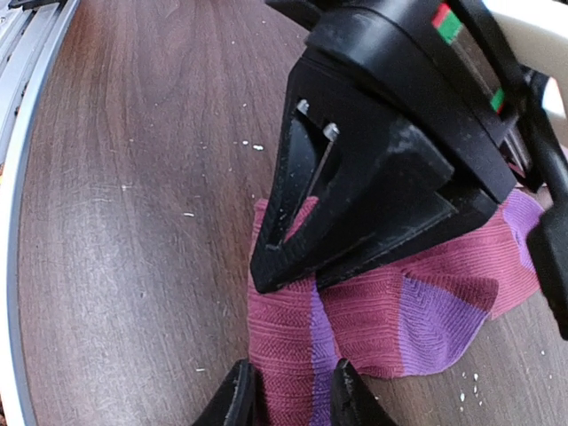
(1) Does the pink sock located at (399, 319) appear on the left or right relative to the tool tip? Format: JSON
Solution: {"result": "right"}
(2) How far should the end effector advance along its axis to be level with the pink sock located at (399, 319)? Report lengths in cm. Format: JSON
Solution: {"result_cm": 2.7}
